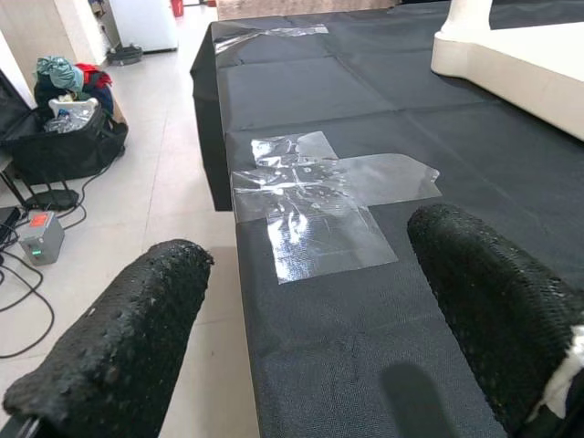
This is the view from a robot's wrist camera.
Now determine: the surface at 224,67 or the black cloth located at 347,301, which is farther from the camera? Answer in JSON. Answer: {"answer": "surface at 224,67"}
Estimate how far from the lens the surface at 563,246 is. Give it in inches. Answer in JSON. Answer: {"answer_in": 7.0}
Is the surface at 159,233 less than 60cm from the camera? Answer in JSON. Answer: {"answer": false}
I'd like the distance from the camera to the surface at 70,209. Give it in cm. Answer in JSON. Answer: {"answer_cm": 153.1}
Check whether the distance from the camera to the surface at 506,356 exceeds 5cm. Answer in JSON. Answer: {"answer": true}
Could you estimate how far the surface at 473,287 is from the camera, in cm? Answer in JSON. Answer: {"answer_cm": 7.6}
